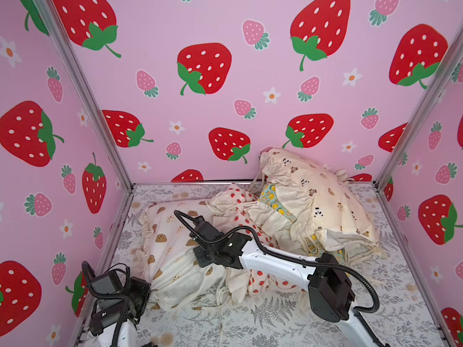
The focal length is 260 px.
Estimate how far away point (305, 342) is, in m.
0.814
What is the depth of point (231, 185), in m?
1.029
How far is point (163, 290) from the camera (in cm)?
82.6
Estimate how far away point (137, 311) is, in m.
0.689
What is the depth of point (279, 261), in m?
0.583
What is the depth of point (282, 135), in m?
1.099
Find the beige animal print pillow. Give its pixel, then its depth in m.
(326, 205), 0.872 m
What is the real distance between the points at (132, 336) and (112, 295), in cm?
12.5
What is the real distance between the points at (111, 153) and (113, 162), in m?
0.052
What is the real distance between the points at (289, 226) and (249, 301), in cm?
28.6
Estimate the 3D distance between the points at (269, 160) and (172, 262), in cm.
55.3
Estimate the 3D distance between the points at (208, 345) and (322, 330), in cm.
35.8
